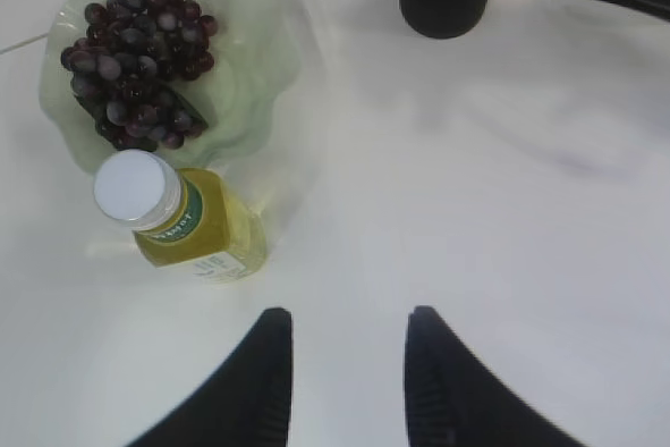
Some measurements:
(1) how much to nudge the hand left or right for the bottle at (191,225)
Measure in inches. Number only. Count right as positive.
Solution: -3.6
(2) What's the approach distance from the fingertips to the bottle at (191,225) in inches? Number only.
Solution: 7.9
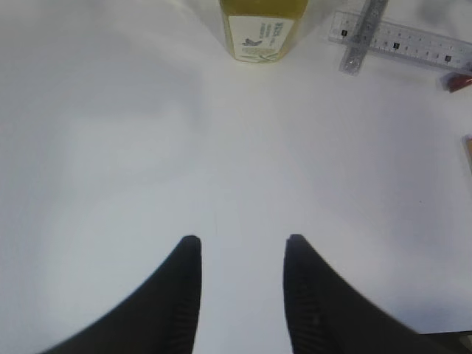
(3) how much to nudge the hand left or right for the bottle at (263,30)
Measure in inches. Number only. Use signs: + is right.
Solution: +0.6
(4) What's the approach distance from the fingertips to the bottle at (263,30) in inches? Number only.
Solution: 7.0
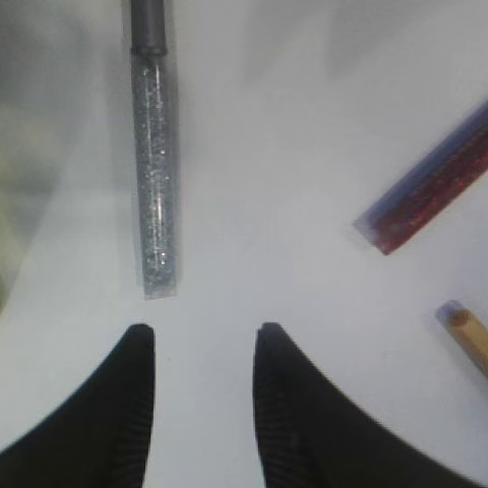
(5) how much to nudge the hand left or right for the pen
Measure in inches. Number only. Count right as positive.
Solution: -0.8
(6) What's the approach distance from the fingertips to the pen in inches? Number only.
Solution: 3.7
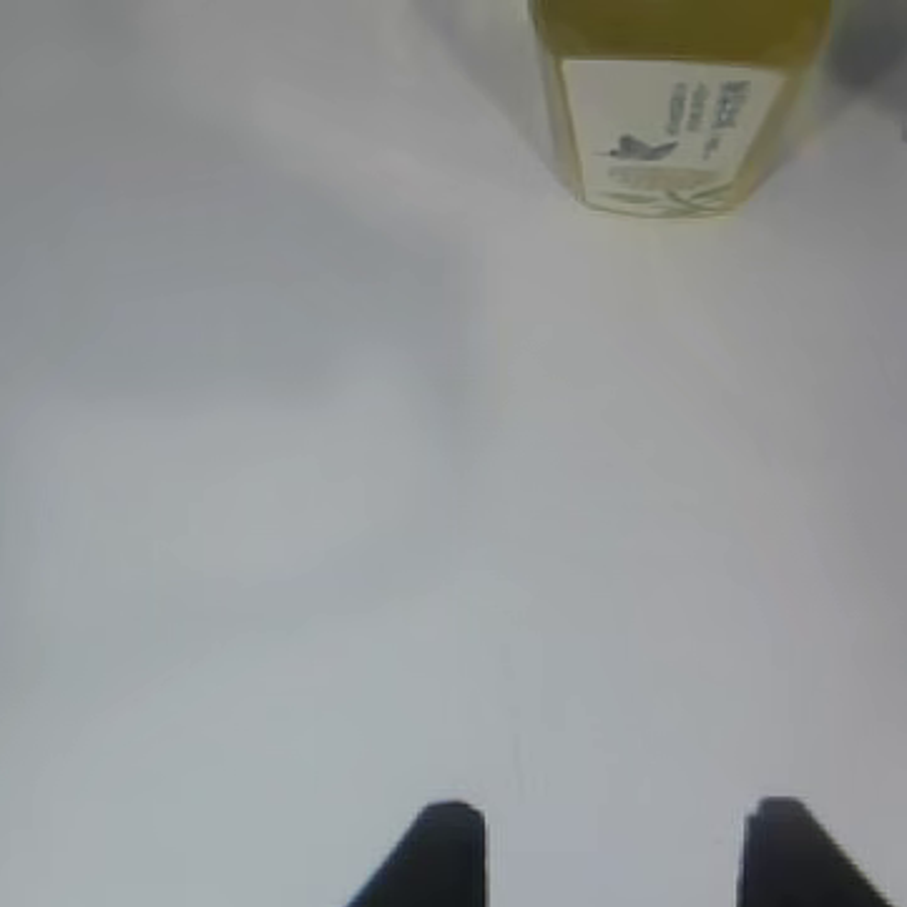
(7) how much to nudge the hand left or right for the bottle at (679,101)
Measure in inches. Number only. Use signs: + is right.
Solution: +0.6
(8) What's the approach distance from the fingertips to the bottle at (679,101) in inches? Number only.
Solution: 6.8
